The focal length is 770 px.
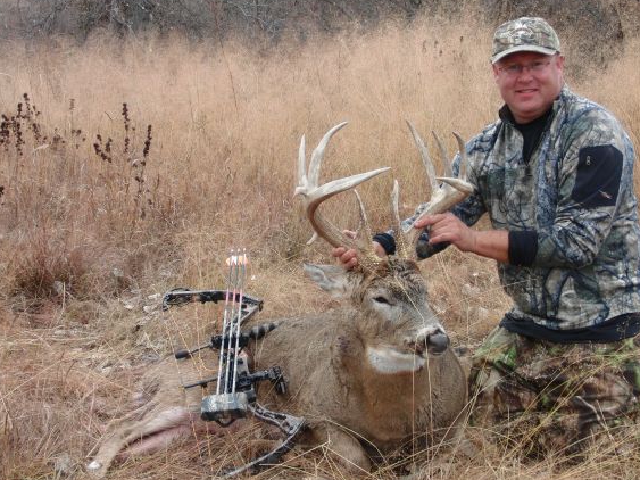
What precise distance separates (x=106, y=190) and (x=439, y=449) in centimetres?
340

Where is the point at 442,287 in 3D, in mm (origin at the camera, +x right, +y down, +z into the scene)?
(761, 292, 4801)

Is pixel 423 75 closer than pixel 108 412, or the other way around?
pixel 108 412

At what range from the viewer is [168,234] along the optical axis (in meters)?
5.38

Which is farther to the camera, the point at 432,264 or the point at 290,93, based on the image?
the point at 290,93

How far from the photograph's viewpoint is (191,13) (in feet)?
48.3

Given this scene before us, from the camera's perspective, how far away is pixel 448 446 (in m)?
3.23

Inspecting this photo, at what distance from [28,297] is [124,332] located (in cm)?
72

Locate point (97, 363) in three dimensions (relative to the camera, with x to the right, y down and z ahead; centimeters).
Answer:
(-119, 66, 415)

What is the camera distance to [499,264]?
3557 millimetres

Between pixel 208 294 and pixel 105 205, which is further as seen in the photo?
pixel 105 205

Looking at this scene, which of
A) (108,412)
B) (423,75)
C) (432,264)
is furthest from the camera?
(423,75)

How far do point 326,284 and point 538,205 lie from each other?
0.95m

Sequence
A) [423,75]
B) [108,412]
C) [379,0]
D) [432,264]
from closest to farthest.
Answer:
[108,412] < [432,264] < [423,75] < [379,0]

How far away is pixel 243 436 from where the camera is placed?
3418mm

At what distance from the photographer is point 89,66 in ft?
34.4

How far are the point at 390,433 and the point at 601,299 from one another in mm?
1027

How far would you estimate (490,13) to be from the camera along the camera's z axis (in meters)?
10.3

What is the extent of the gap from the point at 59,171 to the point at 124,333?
2062 mm

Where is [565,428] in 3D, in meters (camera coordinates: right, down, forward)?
(1.01, 0.77, 3.19)

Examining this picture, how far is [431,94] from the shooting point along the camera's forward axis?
24.3 ft

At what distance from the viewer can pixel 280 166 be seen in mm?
6281

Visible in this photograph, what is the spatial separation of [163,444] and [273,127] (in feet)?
13.4
